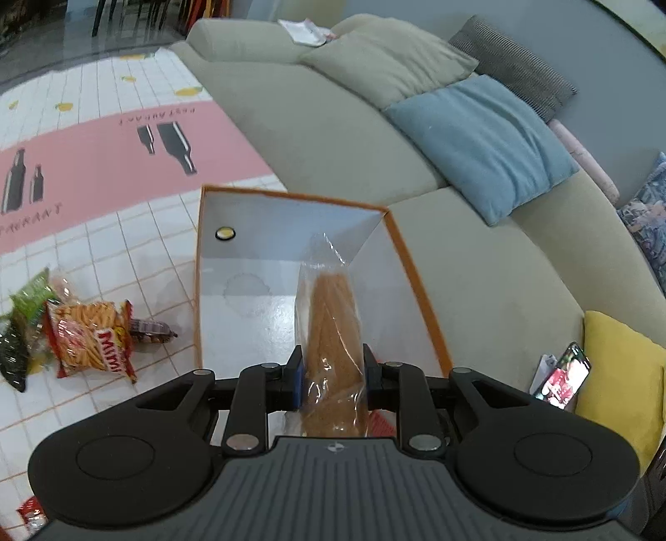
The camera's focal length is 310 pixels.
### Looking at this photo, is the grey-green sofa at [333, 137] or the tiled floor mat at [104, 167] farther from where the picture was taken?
The grey-green sofa

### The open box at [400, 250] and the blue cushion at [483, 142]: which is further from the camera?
The blue cushion

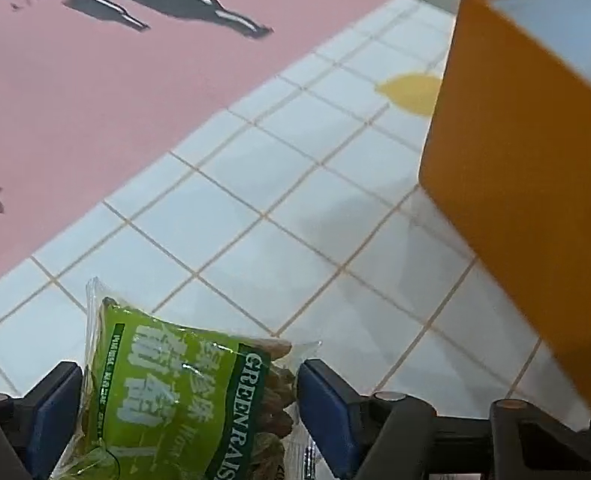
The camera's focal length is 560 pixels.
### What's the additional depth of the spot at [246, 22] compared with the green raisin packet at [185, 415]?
267 millimetres

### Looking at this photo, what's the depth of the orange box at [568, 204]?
203 millimetres

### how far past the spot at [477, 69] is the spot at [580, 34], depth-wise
57 millimetres

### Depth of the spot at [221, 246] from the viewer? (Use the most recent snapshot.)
266 millimetres

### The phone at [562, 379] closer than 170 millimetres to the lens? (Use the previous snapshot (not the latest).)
No

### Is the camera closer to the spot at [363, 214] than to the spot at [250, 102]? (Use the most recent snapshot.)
Yes

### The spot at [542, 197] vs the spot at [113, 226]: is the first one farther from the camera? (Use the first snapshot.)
Yes

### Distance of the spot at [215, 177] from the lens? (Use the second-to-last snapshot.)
437 millimetres

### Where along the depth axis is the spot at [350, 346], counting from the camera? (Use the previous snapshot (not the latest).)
131 millimetres

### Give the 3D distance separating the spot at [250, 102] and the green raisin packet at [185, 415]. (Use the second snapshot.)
243 millimetres

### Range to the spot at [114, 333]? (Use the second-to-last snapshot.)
216 millimetres

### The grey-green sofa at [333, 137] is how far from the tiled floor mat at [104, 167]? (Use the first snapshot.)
465 millimetres

